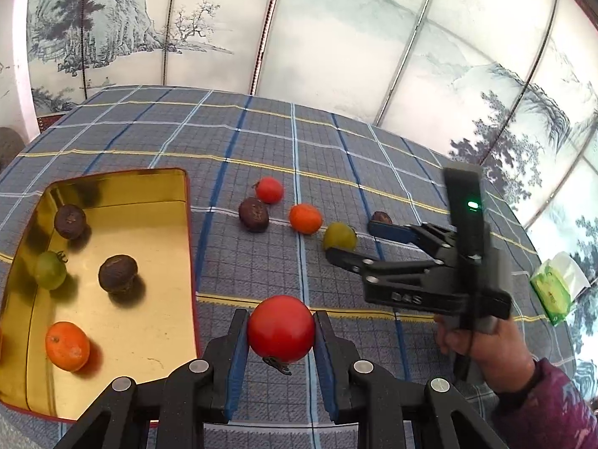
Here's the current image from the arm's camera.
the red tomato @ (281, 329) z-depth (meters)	0.101
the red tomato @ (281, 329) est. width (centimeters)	2.9
